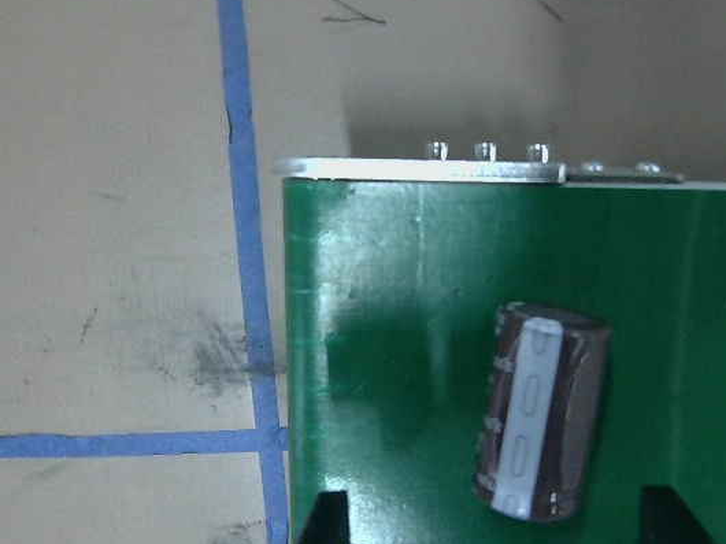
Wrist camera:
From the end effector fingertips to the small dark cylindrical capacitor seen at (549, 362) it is 4 cm.
